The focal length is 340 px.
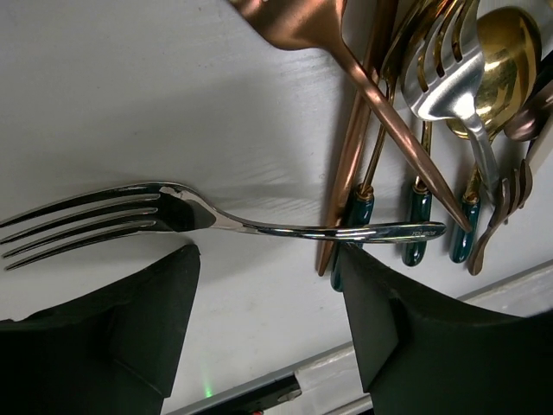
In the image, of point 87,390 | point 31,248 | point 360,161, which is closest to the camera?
point 87,390

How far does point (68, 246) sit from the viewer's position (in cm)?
12.2

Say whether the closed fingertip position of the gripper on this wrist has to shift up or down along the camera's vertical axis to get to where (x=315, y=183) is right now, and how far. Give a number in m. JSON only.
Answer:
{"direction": "up", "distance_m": 0.028}

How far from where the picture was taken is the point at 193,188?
123mm

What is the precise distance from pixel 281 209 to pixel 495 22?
101 millimetres

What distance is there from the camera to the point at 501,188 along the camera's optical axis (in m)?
0.17

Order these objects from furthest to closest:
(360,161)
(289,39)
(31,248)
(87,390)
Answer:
(360,161) → (31,248) → (289,39) → (87,390)

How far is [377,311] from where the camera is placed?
9.1cm

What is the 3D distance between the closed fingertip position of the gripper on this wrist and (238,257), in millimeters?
22

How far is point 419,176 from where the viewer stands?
15.0 centimetres

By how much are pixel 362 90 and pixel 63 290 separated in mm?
141

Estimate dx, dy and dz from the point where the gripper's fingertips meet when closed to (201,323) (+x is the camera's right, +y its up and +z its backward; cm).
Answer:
(-4.1, -5.2, -5.7)

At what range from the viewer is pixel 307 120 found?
0.383ft

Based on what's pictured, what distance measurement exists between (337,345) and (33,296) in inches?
10.97

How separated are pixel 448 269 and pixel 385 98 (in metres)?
0.22

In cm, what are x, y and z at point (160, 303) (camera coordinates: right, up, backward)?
(-3.7, -2.8, -10.4)

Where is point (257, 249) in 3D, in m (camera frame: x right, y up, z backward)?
(-0.011, -0.018, -0.166)

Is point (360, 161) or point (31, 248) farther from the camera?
point (360, 161)

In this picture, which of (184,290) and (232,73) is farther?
(184,290)

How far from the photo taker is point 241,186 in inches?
5.12

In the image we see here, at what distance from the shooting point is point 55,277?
13.3cm

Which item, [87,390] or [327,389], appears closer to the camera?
[87,390]

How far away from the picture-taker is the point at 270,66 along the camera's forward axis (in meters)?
0.10

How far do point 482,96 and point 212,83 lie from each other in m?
0.10

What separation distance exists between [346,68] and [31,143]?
3.59 inches

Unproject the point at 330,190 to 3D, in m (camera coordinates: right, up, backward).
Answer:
(0.023, 0.010, -0.151)

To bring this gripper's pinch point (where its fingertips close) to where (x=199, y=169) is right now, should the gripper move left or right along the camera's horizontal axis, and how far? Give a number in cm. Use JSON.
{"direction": "left", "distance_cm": 2.2}
